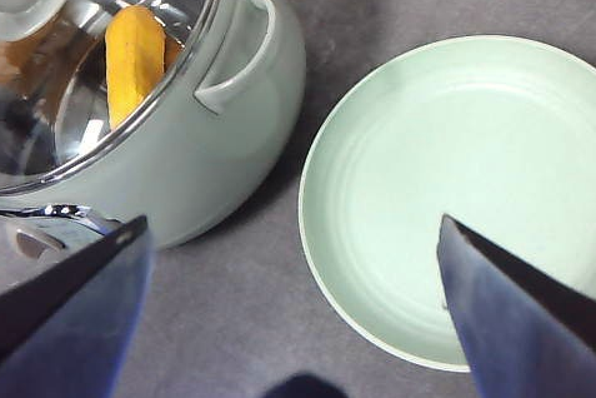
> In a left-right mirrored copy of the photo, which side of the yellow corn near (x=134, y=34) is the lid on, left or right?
Right.
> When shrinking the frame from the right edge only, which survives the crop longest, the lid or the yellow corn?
The lid.
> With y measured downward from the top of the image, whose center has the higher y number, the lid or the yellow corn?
The lid.
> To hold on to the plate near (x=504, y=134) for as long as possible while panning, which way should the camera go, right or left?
Right.
